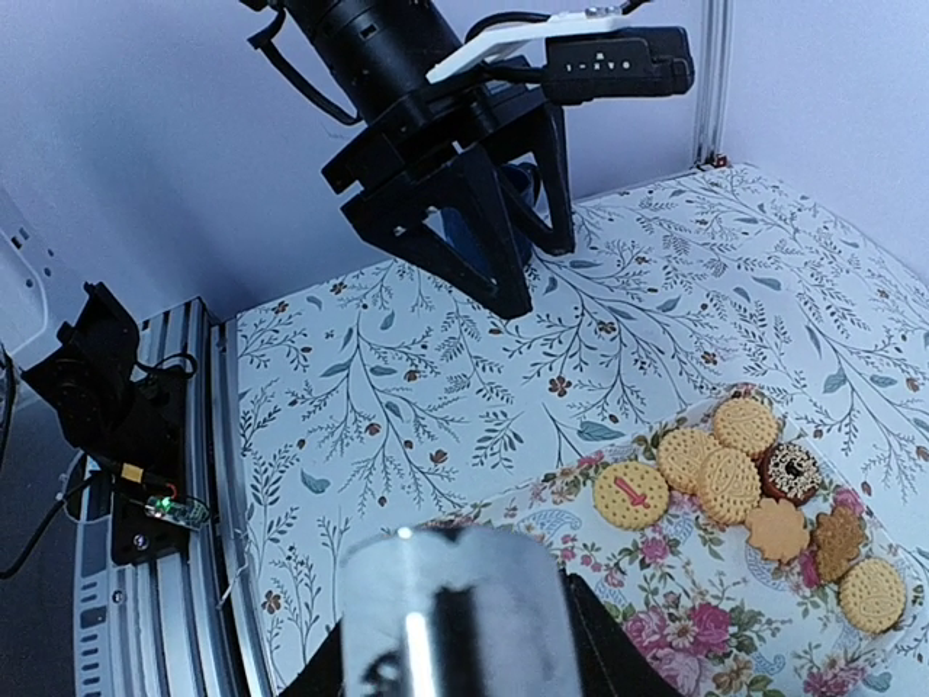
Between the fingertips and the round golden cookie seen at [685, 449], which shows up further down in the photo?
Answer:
The fingertips.
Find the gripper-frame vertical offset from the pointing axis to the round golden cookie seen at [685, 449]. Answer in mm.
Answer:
99 millimetres down.
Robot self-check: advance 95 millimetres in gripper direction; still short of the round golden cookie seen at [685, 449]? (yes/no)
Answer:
Yes.
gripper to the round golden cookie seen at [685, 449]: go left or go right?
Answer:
Right.
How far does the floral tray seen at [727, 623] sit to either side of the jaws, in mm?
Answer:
145 millimetres to the right.
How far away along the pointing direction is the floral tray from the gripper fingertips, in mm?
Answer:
Roughly 70 millimetres.
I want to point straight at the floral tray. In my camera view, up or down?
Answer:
Down.
